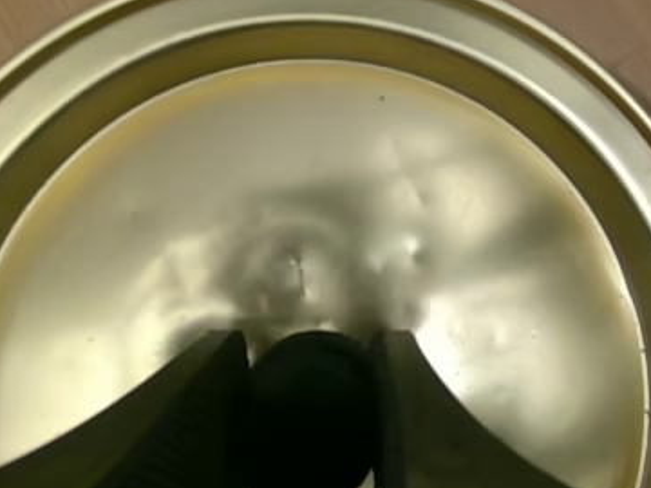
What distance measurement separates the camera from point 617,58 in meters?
0.260

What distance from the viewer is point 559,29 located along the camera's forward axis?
26.2 centimetres

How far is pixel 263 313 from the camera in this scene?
227mm

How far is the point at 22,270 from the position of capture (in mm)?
232

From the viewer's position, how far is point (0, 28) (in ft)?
0.826

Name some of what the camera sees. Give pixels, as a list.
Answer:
- pot lid (339, 165)

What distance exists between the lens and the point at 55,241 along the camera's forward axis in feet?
0.762
